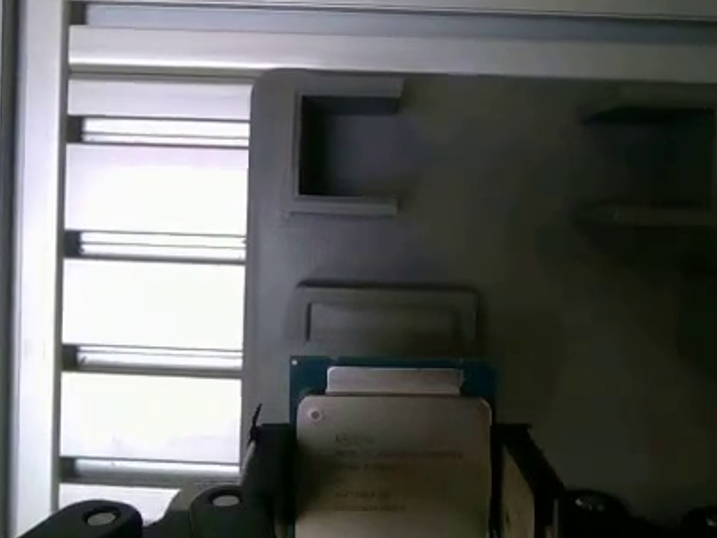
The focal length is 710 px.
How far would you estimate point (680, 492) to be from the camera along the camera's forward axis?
0.245 m

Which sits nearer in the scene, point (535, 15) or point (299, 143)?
point (299, 143)

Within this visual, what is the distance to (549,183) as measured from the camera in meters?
0.235

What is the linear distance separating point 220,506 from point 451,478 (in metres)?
0.057

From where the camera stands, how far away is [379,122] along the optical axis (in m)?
0.233

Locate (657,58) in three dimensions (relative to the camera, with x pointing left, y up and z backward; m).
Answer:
(-0.101, 0.071, -0.237)

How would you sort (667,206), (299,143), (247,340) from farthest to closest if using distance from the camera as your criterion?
(247,340), (667,206), (299,143)

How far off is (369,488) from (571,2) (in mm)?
175

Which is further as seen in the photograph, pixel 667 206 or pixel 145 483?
pixel 145 483

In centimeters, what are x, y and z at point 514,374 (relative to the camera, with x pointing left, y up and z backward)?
(-5.2, -3.5, -24.0)

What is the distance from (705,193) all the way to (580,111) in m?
0.050

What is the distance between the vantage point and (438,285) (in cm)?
23.7

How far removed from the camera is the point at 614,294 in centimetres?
23.9

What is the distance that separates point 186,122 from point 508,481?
0.522ft

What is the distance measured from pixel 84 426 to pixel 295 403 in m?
0.123

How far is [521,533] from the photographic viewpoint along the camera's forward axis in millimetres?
132

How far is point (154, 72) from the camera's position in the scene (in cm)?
23.7

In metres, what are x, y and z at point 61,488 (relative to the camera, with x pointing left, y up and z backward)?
(0.104, -0.077, -0.248)

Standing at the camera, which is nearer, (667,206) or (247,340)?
(667,206)

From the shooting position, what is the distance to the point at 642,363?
241 millimetres

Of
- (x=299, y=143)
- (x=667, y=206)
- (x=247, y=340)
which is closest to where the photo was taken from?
(x=299, y=143)

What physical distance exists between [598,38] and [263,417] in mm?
171

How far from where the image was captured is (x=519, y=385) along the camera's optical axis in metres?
0.240
